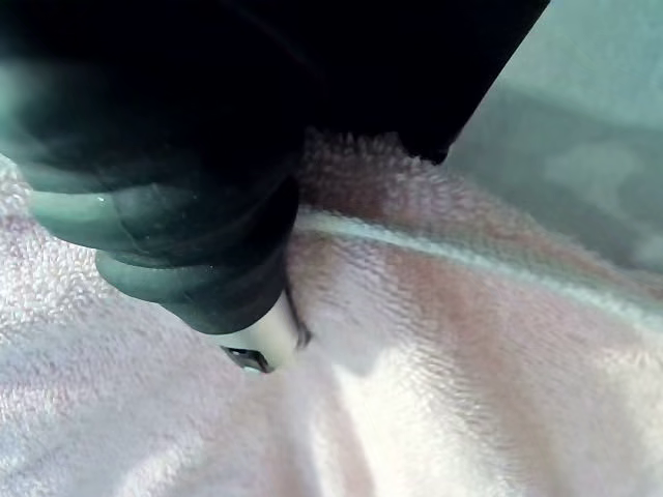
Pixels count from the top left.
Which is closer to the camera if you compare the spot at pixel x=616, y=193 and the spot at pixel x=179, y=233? the spot at pixel x=179, y=233
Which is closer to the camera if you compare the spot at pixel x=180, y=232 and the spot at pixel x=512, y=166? the spot at pixel x=180, y=232
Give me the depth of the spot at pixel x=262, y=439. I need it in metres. 0.13 m
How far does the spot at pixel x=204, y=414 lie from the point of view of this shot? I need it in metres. 0.12 m
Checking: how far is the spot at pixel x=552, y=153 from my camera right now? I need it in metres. 0.12 m
